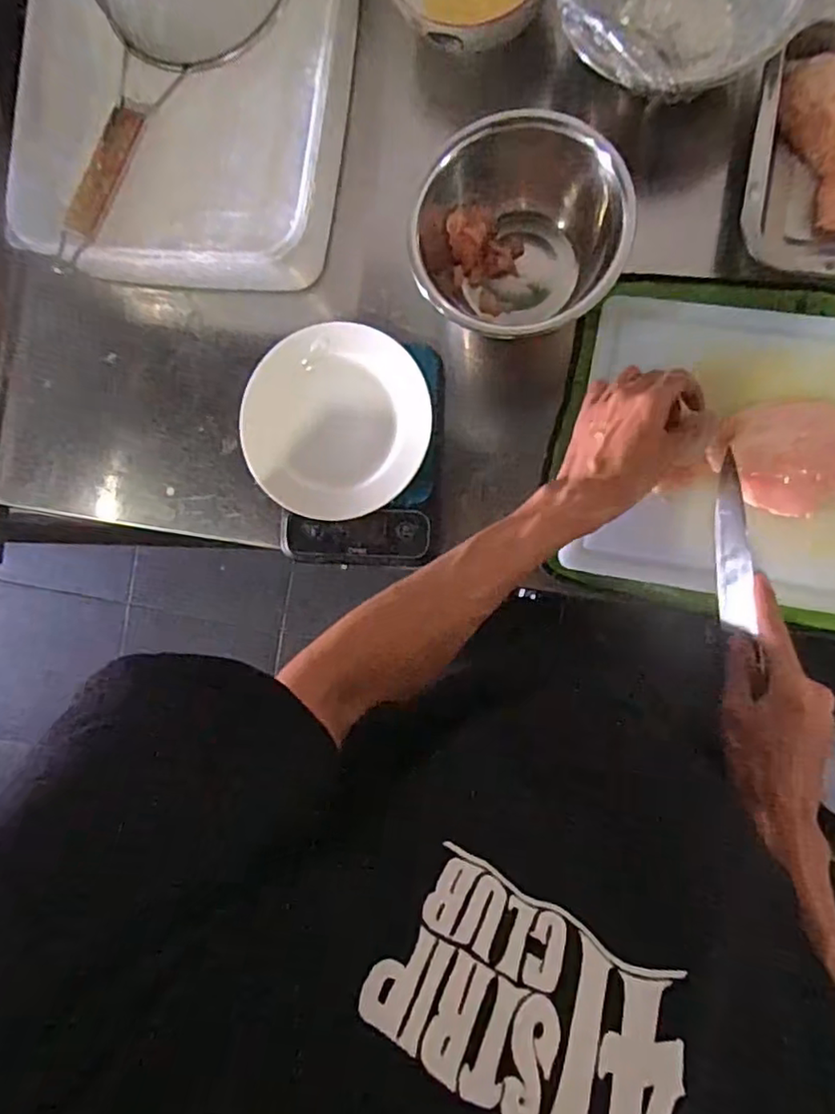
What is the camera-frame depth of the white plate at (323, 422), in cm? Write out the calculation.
Opposite edges: (335, 322), (335, 522)
True span across the view ~ 17.6 cm
Apparent span = 522 - 322 = 200 px
Focal length ~ 630 px
Depth = focal length * true span / apparent span = 630 * 17.6 / 200 = 55.4 cm
